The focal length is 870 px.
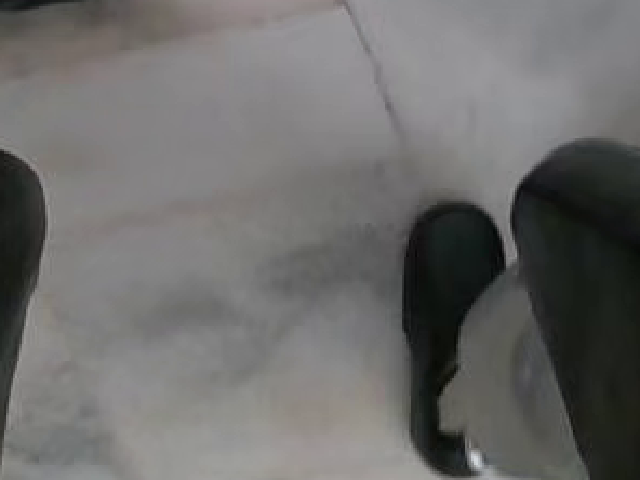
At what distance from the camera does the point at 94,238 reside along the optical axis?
618 millimetres

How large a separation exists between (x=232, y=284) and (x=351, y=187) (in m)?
0.109

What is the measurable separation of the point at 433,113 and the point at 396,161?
4.1cm

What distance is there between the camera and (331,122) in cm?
60.9

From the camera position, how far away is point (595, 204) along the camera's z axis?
0.291 ft

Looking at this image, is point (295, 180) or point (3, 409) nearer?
point (3, 409)

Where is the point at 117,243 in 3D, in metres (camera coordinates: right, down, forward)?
(-0.147, 0.003, 0.619)

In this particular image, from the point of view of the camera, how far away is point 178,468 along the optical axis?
0.646m

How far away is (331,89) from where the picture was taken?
0.605 meters

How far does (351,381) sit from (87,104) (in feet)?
0.897

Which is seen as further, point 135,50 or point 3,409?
point 135,50

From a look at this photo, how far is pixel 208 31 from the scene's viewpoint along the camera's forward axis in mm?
596

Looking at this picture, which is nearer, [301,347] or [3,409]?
[3,409]

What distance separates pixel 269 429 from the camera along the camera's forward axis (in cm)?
64.2

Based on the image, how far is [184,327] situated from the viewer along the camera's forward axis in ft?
2.065

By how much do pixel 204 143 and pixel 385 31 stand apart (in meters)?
0.149

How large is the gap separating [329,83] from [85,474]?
339 mm

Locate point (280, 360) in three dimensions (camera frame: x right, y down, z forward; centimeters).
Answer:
(-3.0, 8.6, 63.5)

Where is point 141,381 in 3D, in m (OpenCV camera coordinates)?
(-0.131, 0.104, 0.635)

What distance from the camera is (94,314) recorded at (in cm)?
62.6

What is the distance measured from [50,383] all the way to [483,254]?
323mm
